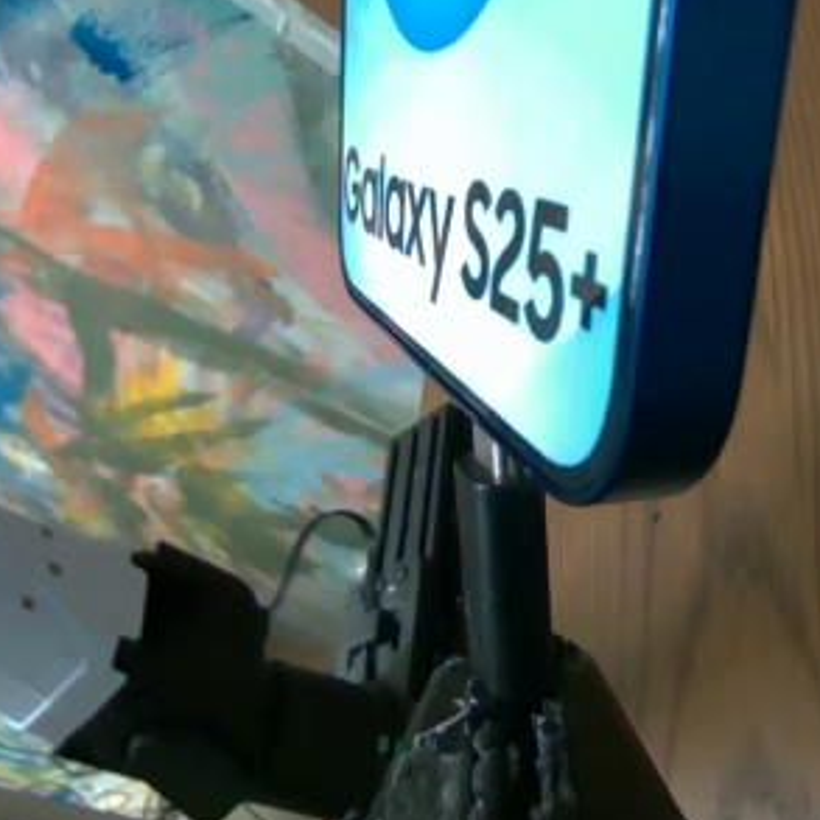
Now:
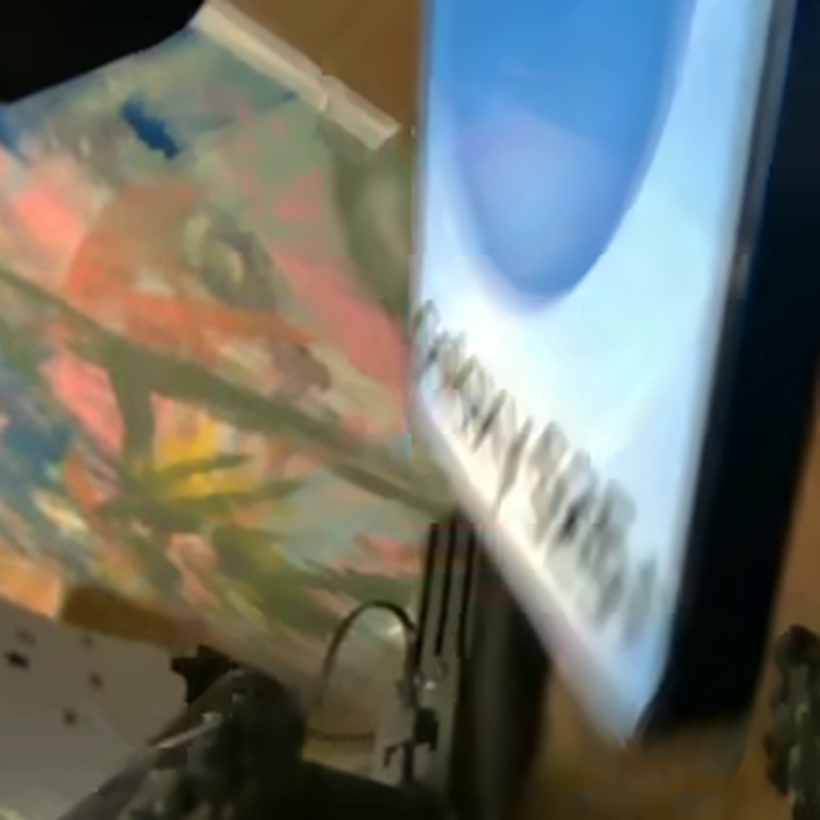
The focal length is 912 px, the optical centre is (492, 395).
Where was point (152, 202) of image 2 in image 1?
[106, 129]
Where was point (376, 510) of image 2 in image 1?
[340, 447]
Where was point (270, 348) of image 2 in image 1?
[230, 281]
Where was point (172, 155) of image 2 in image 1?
[125, 79]
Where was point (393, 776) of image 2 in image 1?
[356, 675]
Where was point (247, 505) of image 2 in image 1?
[212, 444]
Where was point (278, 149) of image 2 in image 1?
[234, 72]
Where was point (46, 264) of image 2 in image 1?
out of view
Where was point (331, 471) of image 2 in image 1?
[295, 408]
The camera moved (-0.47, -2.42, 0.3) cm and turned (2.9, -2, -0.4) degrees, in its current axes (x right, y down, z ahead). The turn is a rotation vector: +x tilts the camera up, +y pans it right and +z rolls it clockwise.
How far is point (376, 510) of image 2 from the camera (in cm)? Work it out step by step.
In image 1: (340, 447)
Lens distortion: small
Without the rotation = (340, 447) rotated by (-2.9, 2, 0.4) degrees = (371, 492)
Disparity in y = 492 - 510 = -18 px
Pixels from centre = 492 - 395 = 97 px
Depth = (focal length · move down - pixels from centre · move ahead) / disparity = (912 · (-2.42) - 97 · 0.3) / (-18) = (-2207.04 - 29.1) / (-18) = -2236.14 / (-18) = 124.2 cm
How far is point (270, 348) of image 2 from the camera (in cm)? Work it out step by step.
In image 1: (230, 281)
Lens distortion: small
Without the rotation = (230, 281) rotated by (-2.9, 2, 0.4) degrees = (266, 327)
Disparity in y = 327 - 348 = -21 px
Pixels from centre = 327 - 395 = -68 px
Depth = (focal length · move down - pixels from centre · move ahead) / disparity = (912 · (-2.42) - (-68) · 0.3) / (-21) = (-2207.04 - (-20.4)) / (-21) = -2186.64 / (-21) = 104.1 cm
